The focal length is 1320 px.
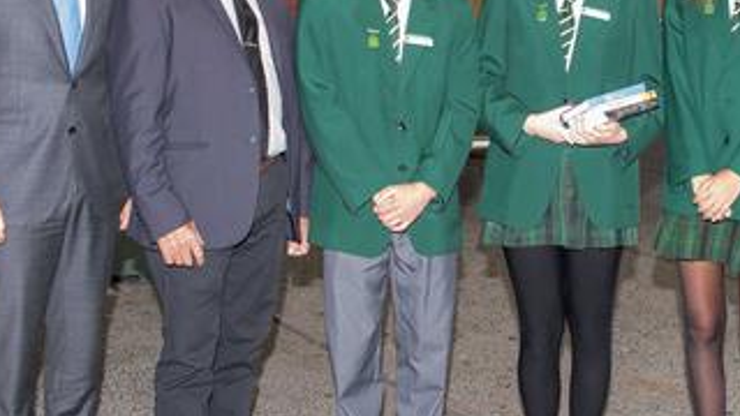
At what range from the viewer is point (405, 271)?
349 centimetres

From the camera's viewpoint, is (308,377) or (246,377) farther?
(308,377)

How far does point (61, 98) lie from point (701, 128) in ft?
5.24

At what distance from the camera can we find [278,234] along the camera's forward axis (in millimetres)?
3553

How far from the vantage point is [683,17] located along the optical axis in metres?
3.34

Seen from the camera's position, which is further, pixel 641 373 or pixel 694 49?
pixel 641 373

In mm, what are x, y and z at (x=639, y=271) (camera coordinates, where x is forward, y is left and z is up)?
(7453, -1534, -362)

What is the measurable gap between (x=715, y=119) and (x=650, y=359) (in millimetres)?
2416

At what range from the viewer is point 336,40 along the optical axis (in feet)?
11.0

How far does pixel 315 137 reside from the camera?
337 cm

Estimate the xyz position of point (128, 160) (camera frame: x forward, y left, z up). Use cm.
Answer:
(323, 58, 11)

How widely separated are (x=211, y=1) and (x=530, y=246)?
102 centimetres

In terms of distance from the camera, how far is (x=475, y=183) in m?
11.7

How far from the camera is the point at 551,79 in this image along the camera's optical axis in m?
3.37

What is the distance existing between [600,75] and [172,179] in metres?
1.11

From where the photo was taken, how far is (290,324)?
6158 millimetres

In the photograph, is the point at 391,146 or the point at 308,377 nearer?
the point at 391,146

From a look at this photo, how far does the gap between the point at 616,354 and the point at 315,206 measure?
2.48m

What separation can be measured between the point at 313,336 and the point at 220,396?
2337 millimetres

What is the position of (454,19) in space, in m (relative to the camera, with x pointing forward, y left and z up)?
(3.41, -0.22, 0.49)

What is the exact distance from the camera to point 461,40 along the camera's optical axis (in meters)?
3.42
